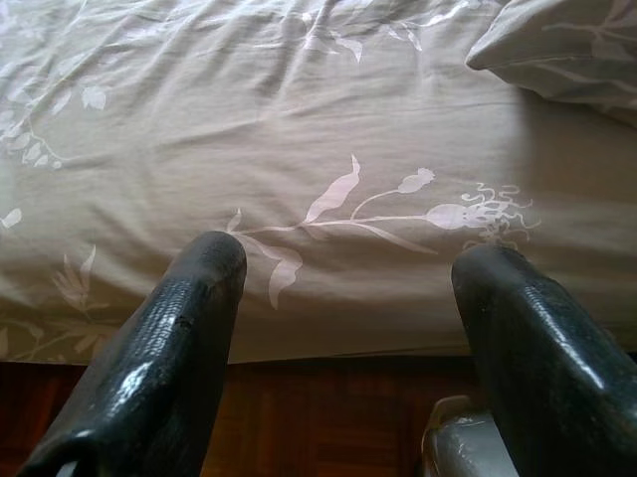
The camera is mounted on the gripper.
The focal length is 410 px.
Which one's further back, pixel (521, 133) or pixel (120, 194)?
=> pixel (120, 194)
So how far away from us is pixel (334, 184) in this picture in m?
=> 0.324
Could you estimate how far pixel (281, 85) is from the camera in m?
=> 0.376
